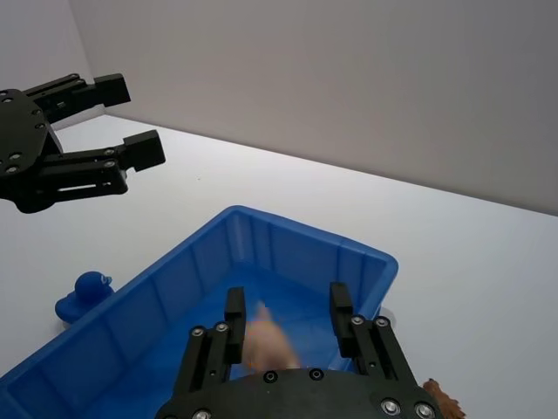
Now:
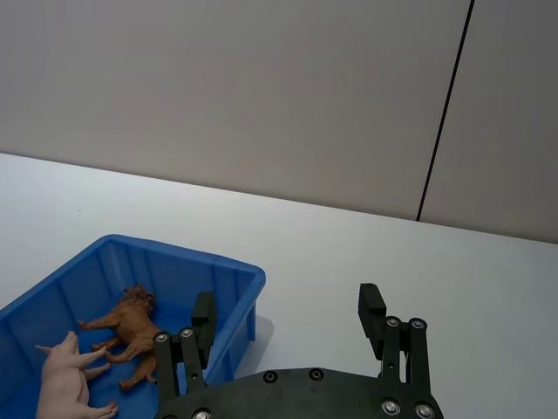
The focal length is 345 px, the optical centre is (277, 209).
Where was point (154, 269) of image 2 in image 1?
[276, 244]
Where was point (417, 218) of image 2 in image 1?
out of view
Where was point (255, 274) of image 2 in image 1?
[386, 262]
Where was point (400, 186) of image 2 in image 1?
[552, 174]
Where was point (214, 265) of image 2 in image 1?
[341, 248]
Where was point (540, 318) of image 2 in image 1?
out of view
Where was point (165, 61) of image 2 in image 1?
[288, 29]
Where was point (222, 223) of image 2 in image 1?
[336, 202]
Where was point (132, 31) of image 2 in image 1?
out of view
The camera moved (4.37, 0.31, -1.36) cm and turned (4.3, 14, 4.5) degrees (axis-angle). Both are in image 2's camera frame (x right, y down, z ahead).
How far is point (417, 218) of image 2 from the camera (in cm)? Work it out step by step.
Same point in image 1: out of view, so can't triangulate
Depth by eye ≈ 52.9 cm
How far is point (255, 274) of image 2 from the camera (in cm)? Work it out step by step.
Same point in image 1: (386, 262)
Lens distortion: small
Corrected for the turn = (386, 262) rotated by (-4.3, -14, -4.5) degrees = (304, 281)
Parallax in x = 304 − 255 = 49 px
Pixels from centre = 304 − 277 = 27 px
Depth = (focal length × move right − pixels from centre × move ahead) ÷ parallax = (345 × 4.37 − 27 × (-1.36)) ÷ 49 = (1507.65 − (-36.72)) ÷ 49 = 1544.37 ÷ 49 = 31.5 cm
